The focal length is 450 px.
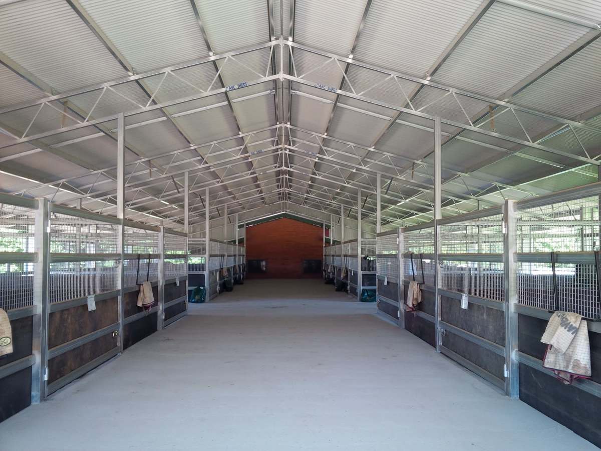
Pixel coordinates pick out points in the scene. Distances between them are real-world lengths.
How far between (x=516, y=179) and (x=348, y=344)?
9.65 metres

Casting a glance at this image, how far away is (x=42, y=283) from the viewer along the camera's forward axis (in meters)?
4.66

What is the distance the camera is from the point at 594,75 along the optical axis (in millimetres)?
7430

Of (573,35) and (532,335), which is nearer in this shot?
(532,335)

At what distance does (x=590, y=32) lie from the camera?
6.33 meters

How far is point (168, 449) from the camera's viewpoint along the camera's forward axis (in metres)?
3.40

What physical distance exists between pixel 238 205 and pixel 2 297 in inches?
1016

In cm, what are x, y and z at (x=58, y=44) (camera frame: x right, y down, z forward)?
(-381, -284, 714)

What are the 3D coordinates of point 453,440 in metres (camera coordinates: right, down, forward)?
(1.20, 1.70, 3.58)

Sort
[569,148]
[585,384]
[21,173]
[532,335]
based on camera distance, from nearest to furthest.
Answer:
[585,384], [532,335], [569,148], [21,173]

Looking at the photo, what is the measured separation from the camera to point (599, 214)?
3.79m

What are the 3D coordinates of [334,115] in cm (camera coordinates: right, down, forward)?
(89, -292, 1201)

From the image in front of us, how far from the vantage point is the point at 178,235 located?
1091 cm

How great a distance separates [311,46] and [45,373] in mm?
6858

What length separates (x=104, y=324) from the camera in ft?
20.8

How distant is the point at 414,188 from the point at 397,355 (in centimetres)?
1211

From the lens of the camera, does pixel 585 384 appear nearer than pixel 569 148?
Yes

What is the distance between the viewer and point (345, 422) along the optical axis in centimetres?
399

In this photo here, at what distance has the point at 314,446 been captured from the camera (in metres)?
3.46

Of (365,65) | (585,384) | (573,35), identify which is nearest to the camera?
(585,384)

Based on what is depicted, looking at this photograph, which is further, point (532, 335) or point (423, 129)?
point (423, 129)

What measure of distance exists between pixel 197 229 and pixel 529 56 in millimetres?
28440

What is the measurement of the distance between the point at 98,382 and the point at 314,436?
2.98 meters
